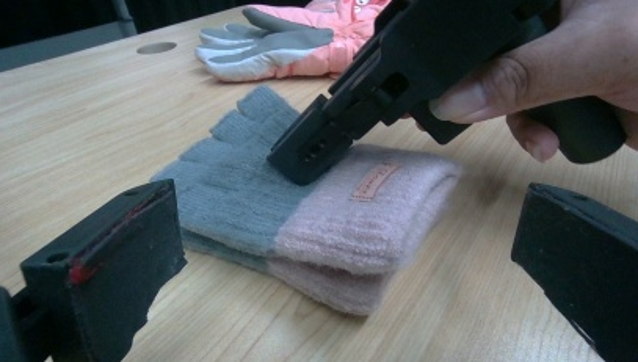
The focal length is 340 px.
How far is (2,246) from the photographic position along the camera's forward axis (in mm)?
174

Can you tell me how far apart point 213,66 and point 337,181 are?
0.222 metres

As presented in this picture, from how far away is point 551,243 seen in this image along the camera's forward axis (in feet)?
0.264

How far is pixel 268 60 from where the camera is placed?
313 mm

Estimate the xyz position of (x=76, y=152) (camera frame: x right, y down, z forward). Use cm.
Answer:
(-17.7, -2.1, 24.4)

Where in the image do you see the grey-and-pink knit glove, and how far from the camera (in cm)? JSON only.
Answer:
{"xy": [312, 206], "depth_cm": 14.9}

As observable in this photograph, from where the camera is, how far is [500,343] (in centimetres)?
12.7

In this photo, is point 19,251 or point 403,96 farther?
point 19,251

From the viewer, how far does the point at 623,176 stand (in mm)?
200

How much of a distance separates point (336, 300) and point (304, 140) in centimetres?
7.0

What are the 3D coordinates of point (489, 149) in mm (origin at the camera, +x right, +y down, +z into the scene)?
(114, -21, 227)

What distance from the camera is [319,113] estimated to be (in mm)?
148

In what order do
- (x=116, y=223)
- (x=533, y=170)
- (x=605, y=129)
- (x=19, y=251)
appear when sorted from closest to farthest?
(x=116, y=223) → (x=605, y=129) → (x=19, y=251) → (x=533, y=170)

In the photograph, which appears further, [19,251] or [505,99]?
[19,251]

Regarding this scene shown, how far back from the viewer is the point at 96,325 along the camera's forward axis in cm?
5.8

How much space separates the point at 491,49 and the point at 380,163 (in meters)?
0.066

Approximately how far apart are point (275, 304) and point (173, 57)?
36.7 cm

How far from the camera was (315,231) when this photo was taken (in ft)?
0.443
